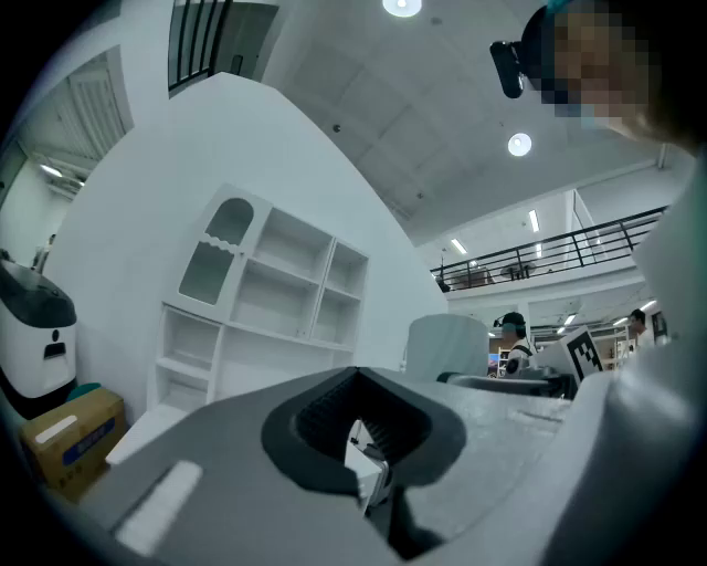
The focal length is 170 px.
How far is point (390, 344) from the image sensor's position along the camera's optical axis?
56.95 inches

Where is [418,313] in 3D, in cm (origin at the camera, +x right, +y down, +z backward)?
(70.5, 33.8, -176.6)

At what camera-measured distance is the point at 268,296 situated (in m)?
0.93

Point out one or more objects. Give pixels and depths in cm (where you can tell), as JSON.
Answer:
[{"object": "shelf", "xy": [260, 297], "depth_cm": 89.9}, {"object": "cup", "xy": [449, 345]}]

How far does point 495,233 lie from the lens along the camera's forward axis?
370.6 cm

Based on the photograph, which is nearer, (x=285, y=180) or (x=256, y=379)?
(x=256, y=379)

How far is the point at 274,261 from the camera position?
3.220ft

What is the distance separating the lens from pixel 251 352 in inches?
32.65

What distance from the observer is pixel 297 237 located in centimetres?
103.3

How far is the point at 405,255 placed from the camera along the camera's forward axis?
5.887ft

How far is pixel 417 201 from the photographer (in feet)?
14.86

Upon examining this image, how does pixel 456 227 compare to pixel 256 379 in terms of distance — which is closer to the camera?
pixel 256 379

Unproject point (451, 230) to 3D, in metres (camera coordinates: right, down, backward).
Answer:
(2.485, -1.352, -3.834)

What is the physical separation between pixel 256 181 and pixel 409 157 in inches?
155.47

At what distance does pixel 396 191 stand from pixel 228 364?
5086 millimetres

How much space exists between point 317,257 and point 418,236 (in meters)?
4.17

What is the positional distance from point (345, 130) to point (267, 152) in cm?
317.0

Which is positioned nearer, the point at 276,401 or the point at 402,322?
the point at 276,401
